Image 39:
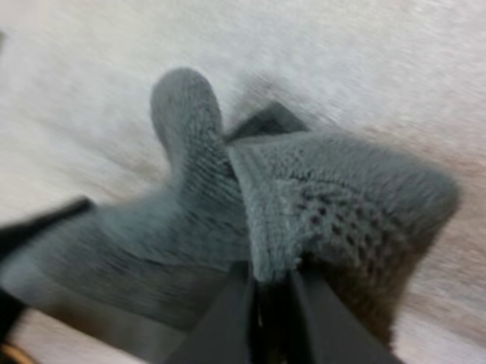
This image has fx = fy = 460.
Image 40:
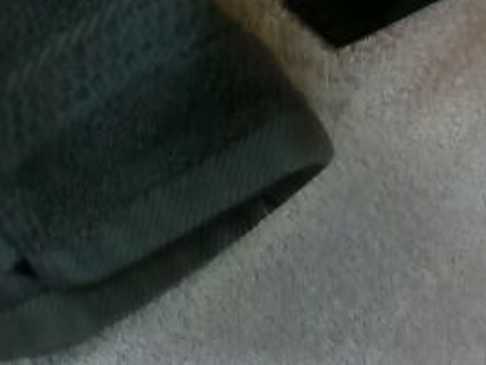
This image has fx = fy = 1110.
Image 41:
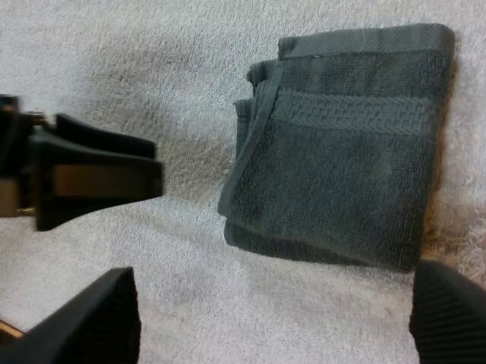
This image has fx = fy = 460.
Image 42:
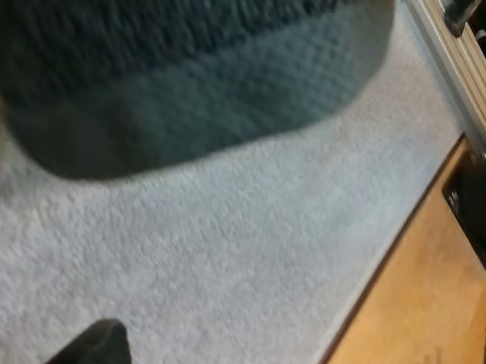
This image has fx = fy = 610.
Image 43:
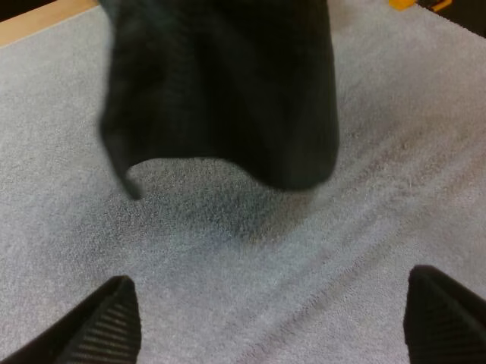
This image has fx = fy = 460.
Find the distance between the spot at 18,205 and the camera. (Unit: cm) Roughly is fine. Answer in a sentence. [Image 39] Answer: The distance between the lens and the spot at 18,205 is 43 centimeters.
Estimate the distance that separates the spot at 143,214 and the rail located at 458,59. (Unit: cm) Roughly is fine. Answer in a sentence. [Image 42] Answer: Taking depth into account, the spot at 143,214 and the rail located at 458,59 are 37 centimeters apart.
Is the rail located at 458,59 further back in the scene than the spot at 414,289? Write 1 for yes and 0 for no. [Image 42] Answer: 1
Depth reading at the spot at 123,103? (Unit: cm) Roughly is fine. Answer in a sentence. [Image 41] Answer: The distance from the camera to the spot at 123,103 is 46 centimeters.
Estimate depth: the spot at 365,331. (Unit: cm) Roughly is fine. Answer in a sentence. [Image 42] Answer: The spot at 365,331 has a depth from the camera of 35 centimeters.
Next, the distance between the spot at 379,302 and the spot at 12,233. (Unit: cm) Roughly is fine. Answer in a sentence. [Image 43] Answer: The straight-line distance between the spot at 379,302 and the spot at 12,233 is 33 centimeters.
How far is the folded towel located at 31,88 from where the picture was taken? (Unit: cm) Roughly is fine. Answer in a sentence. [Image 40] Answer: From where the picture was taken, the folded towel located at 31,88 is about 34 centimeters away.
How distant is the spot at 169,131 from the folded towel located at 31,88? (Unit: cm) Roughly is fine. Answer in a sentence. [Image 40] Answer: The actual distance between the folded towel located at 31,88 and the spot at 169,131 is close to 4 centimeters.
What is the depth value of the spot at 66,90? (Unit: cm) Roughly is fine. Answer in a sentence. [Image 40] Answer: The estimated depth of the spot at 66,90 from the camera is 34 centimeters.
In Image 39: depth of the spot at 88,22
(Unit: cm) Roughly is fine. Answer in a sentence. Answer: In camera coordinates, the spot at 88,22 has a depth of 42 centimeters.
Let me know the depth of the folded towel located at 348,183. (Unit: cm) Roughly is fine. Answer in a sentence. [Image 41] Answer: The folded towel located at 348,183 sits 31 centimeters from the camera.
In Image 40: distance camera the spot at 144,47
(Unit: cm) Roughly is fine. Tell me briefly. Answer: The depth of the spot at 144,47 is 35 centimeters.
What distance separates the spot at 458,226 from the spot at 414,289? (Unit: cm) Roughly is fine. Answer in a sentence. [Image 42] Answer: The straight-line distance between the spot at 458,226 and the spot at 414,289 is 10 centimeters.
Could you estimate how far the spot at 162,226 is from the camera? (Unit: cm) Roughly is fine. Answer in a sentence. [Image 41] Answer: From the lens, the spot at 162,226 is about 42 centimeters away.
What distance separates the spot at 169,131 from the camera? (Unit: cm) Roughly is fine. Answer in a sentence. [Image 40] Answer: The estimated depth of the spot at 169,131 from the camera is 35 centimeters.
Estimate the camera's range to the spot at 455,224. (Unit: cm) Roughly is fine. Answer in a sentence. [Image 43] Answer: Relative to the camera, the spot at 455,224 sits at a depth of 45 centimeters.
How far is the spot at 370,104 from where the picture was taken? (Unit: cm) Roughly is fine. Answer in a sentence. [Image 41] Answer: The distance from the camera to the spot at 370,104 is 32 centimeters.
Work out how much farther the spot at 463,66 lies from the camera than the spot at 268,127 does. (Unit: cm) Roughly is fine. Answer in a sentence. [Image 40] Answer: Measured from the camera, the spot at 463,66 sits behind the spot at 268,127 by 11 centimeters.
